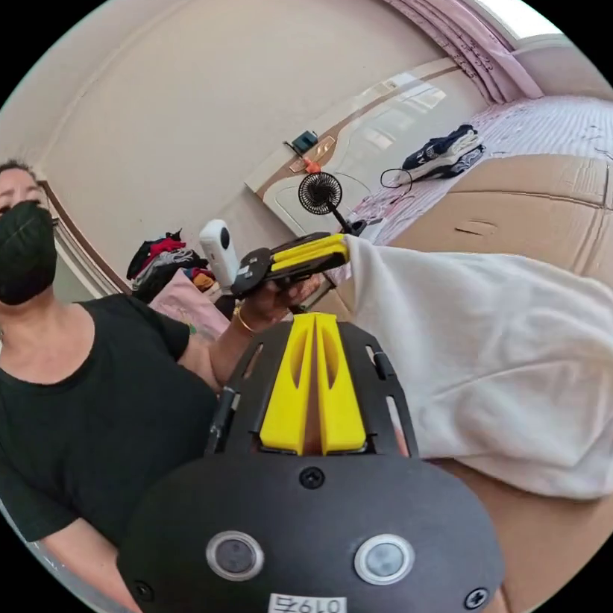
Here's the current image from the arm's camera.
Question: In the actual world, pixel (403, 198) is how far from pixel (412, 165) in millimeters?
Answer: 199 mm

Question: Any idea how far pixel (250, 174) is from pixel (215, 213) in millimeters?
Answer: 336 mm

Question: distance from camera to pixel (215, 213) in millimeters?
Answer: 1209 mm

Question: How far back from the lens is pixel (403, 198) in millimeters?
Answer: 789 mm

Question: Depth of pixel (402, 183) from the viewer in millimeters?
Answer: 890 mm

